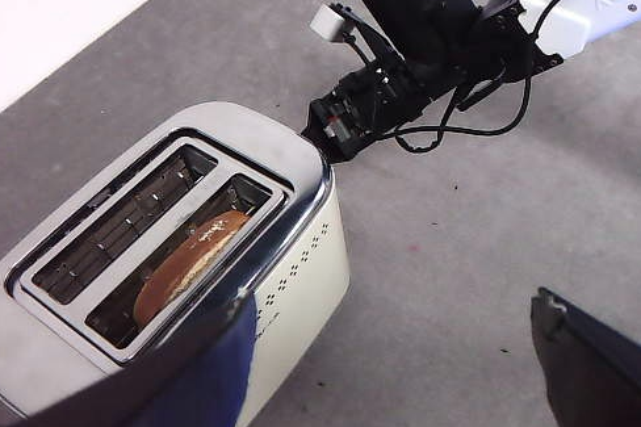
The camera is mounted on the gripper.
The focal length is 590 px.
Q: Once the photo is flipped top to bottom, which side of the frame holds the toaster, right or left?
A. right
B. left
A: B. left
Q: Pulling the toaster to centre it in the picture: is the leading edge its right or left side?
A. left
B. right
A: B. right
